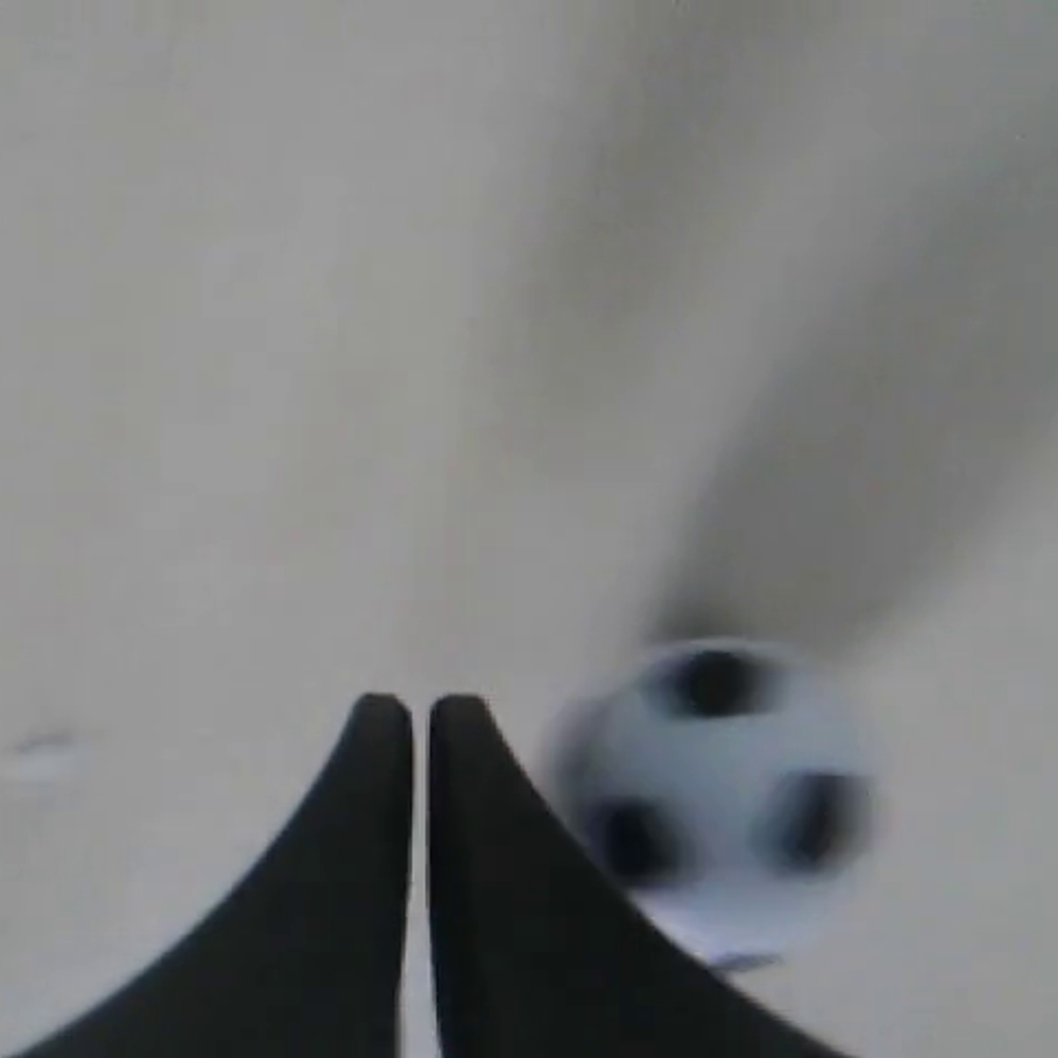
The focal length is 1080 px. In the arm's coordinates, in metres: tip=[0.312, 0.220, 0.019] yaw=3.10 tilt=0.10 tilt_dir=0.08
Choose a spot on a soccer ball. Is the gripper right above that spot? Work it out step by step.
Soccer ball: at (710, 781)
Spot straight below the gripper: (448, 682)
Gap right in the image ~ 0.028 m
Gap up in the image ~ 0.010 m (measured parallel to the ground, though from here the point appears below the landing spot)
Image right, in the arm's axes = (cos(yaw), sin(yaw)) = (cos(3.10), sin(3.10)) = (-0.999, 0.042)
Image up, in the arm's axes = (-sin(yaw), cos(yaw)) = (-0.042, -0.999)
Move = gap right * image right + gap up * image up = 0.028 * (-0.999, 0.042) + 0.010 * (-0.042, -0.999) = (-0.028, -0.009) m
Goal = tip + move = (0.312, 0.220) + (-0.028, -0.009) = (0.284, 0.211) m
Distance to move = sqrt((-0.028)**2 + (-0.009)**2) = 0.029 m
Lined up (within 0.02 m)? 0.029 >= 0.02, so no
